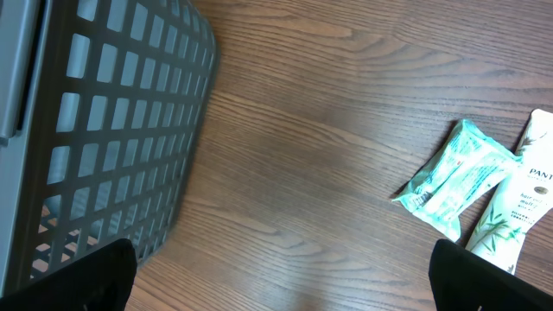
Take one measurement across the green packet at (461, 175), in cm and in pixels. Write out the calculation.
Physical span ~ 11.5 cm
Opposite edges: (424, 220), (492, 139)
Apparent span = sqrt((492 - 424)**2 + (220 - 139)**2) = 106 px
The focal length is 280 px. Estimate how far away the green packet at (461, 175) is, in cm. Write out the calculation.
Depth = focal length * physical span / apparent span = 280 * 11.5 / 106 = 30.4 cm
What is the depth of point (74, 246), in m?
0.23
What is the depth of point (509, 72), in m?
0.31
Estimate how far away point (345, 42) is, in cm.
35.3
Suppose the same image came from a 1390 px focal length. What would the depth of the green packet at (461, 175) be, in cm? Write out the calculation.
Depth = focal length * physical span / apparent span = 1390 * 11.5 / 106 = 150.8 cm
